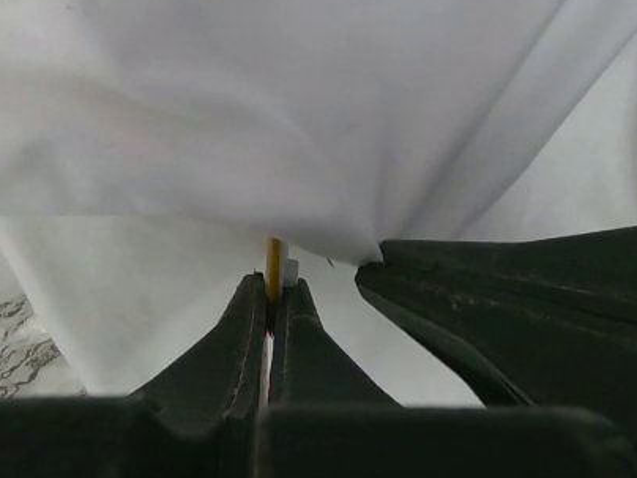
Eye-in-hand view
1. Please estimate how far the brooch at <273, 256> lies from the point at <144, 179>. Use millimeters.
roughly 32 millimeters
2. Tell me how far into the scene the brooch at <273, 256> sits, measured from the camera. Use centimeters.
roughly 13.5 centimeters
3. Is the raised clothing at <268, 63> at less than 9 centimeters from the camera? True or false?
false
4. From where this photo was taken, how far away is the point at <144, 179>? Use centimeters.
roughly 12.8 centimeters
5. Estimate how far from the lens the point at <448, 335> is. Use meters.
roughly 0.099 meters
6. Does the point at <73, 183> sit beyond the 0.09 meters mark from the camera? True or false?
true
